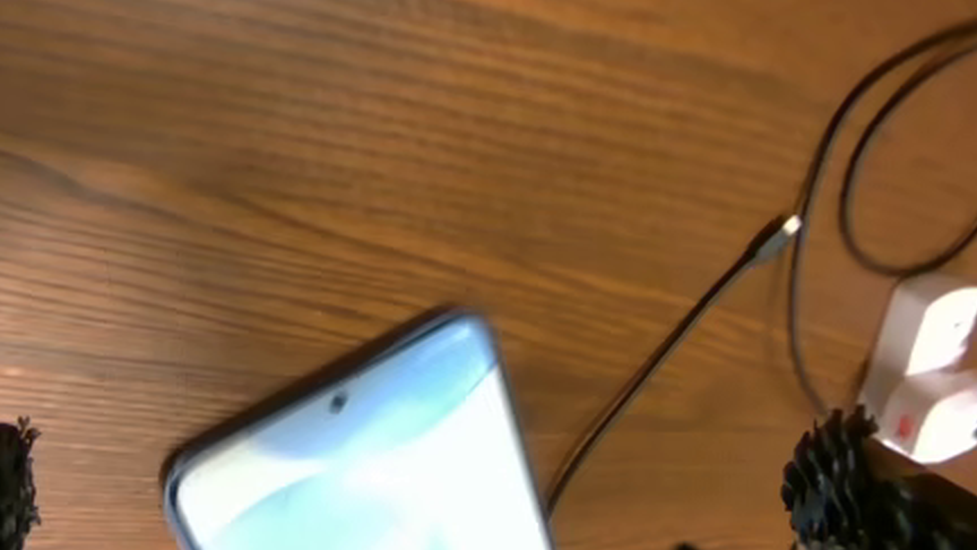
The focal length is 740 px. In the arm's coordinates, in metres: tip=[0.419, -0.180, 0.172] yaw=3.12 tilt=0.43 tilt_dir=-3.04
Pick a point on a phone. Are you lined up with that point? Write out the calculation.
Phone: pixel (351, 501)
Going straight down, the gripper lands at: (168, 111)
Offset right in the image: about 0.062 m
Offset up in the image: about -0.194 m
Image right, in the arm's axes = (cos(yaw), sin(yaw)) = (cos(3.12), sin(3.12)) = (-1.000, 0.022)
Image up, in the arm's axes = (-sin(yaw), cos(yaw)) = (-0.022, -1.000)
Move = offset right * image right + offset up * image up = 0.062 * (-1.000, 0.022) + (-0.194) * (-0.022, -1.000) = (-0.058, 0.195) m
Goal = tip + move = (0.419, -0.180) + (-0.058, 0.195) = (0.361, 0.015) m
Distance to move = sqrt((-0.058)^2 + 0.195^2) = 0.203 m
Lined up (within 0.02 m)? 0.203 >= 0.02, so no
